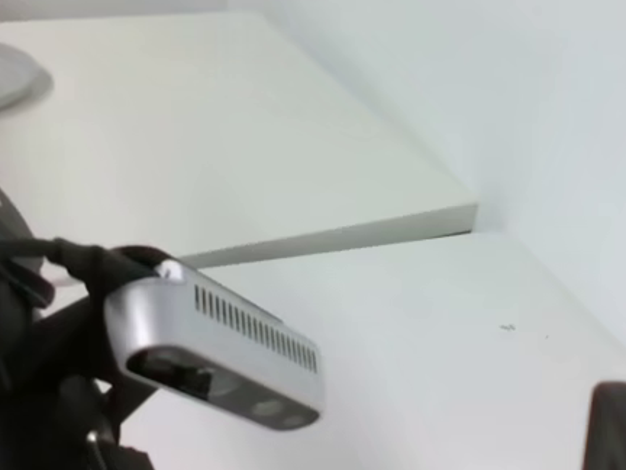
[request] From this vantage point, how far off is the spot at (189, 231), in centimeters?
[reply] 81.1
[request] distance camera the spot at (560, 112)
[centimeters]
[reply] 73.4
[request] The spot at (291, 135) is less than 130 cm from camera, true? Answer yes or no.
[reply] yes
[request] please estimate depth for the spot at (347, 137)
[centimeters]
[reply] 100.2
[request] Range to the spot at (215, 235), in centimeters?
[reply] 80.7
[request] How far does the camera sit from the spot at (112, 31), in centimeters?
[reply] 121.9
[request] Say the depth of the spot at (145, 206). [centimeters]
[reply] 84.3
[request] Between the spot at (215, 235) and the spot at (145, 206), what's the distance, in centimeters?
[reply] 8.3
